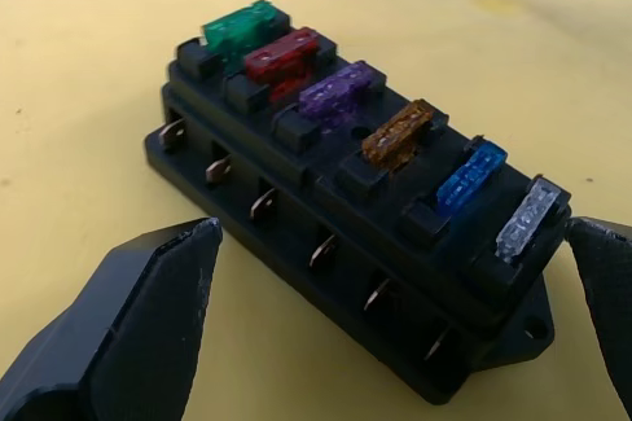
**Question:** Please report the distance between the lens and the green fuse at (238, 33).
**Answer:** 12.2 cm

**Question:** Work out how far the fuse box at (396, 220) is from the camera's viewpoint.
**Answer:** 9.9 cm

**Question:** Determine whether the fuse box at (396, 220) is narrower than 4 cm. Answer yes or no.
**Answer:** no

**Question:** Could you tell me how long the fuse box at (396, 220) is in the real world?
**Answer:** 10.7 cm

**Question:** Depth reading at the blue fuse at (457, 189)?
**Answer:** 10.1 cm

